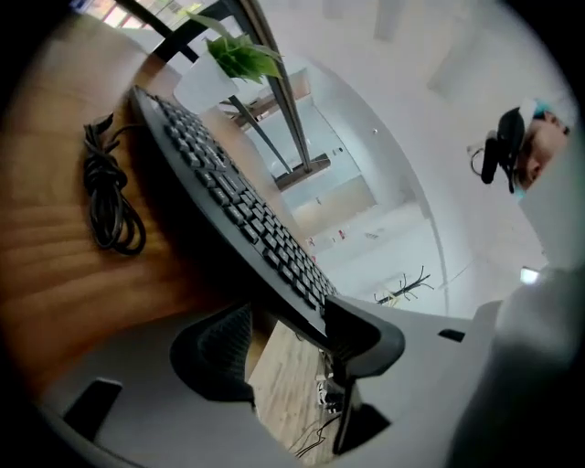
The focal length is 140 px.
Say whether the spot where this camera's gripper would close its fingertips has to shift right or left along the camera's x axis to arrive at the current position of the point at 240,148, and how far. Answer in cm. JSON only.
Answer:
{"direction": "left", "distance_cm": 16.4}

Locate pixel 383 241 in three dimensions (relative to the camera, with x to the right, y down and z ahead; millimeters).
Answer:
(1113, 139, 1542)

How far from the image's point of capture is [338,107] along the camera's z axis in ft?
8.29

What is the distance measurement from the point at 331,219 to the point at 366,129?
2235mm

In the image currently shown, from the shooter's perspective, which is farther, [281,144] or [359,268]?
[281,144]

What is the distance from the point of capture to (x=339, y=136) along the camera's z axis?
9.836 ft

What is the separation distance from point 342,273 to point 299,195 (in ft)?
7.50

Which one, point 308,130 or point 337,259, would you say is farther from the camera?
point 308,130

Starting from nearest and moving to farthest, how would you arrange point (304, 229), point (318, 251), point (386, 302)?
point (386, 302)
point (318, 251)
point (304, 229)

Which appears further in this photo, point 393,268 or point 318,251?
point 318,251

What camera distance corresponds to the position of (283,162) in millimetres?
1152

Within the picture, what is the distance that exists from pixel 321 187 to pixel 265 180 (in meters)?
3.00

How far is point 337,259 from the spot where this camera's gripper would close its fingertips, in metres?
1.89

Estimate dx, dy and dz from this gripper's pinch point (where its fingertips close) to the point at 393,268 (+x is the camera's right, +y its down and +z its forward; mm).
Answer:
(1202, 404, 1329)

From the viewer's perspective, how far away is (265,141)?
782mm

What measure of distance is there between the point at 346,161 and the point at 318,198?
45.76 inches

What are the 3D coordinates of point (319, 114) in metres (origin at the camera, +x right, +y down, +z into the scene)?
(0.683, -3.046, 2.993)

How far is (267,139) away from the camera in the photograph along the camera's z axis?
0.77 m

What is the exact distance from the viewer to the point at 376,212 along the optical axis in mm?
2946

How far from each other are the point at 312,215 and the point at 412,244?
2258 mm

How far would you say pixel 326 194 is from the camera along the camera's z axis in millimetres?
3218

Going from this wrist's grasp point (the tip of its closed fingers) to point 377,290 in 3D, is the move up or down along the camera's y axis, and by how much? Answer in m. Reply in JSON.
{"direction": "down", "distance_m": 0.688}

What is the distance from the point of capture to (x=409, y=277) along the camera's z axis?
4.587 feet

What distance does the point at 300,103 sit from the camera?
2.85 metres

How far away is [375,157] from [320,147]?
1324 mm

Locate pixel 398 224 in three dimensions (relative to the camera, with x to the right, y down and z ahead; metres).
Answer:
(1.554, -0.091, 1.760)

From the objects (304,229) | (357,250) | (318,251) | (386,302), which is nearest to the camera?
(386,302)
